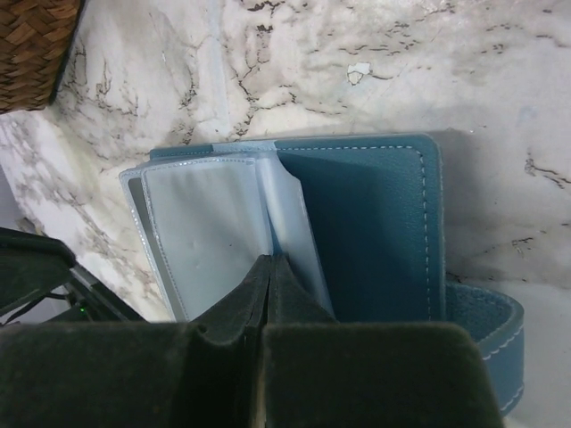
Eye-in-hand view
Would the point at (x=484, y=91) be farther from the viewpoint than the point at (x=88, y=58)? Nope.
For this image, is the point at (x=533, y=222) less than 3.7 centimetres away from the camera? Nope.
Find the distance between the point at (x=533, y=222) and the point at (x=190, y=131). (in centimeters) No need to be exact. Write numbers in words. Fourteen centimetres.
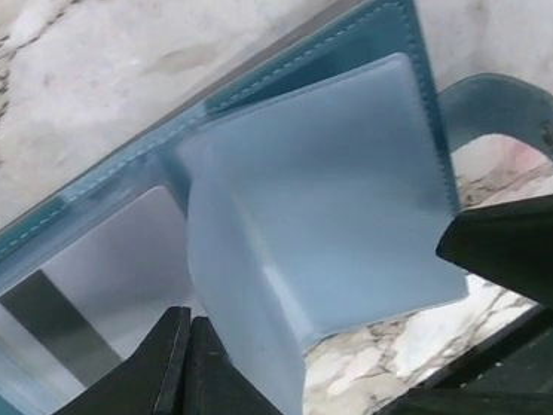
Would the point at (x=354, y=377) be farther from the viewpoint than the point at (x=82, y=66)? Yep.
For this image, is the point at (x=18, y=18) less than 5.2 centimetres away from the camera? Nope.
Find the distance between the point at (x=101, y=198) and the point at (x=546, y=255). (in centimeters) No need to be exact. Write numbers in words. Eleven centimetres.
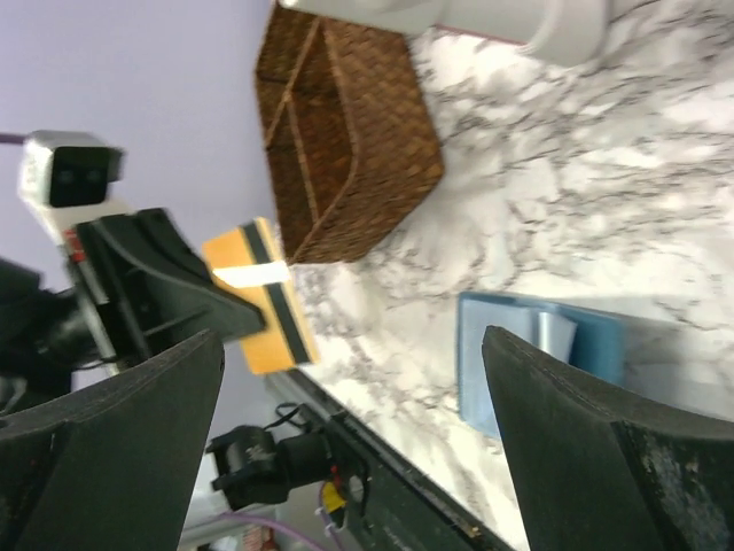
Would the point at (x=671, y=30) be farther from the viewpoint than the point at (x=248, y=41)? Nope.
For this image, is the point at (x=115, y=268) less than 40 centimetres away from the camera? Yep.
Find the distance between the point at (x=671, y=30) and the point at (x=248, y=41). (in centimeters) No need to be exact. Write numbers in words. Sixty-nine centimetres.
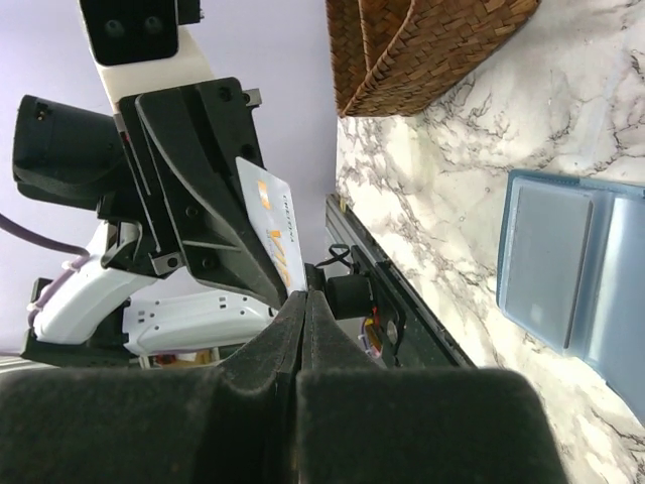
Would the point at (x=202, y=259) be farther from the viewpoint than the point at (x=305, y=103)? Nope.
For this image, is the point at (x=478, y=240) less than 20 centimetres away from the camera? Nope.
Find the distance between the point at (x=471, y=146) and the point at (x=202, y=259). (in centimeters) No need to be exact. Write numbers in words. Twenty-three centimetres.
